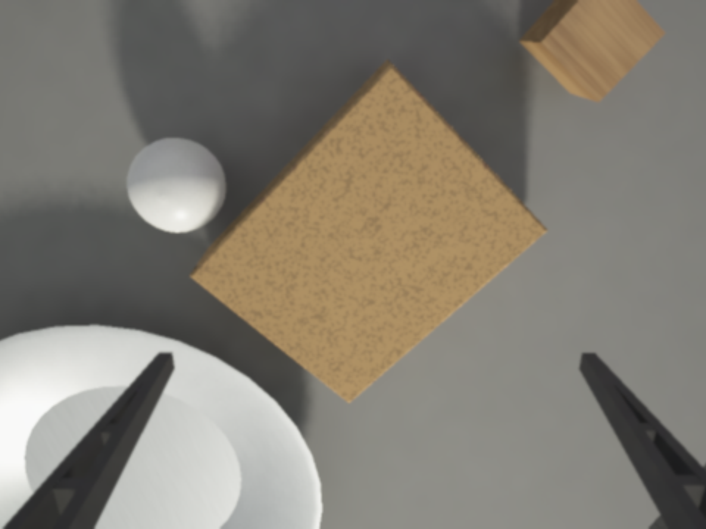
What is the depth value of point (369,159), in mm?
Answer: about 162 millimetres
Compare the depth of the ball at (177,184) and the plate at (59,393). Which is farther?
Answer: the plate
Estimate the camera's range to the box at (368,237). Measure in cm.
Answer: about 17.1 centimetres
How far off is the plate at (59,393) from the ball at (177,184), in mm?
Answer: about 103 millimetres
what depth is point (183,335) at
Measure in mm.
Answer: about 213 millimetres
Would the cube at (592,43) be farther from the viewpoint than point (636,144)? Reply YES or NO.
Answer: NO
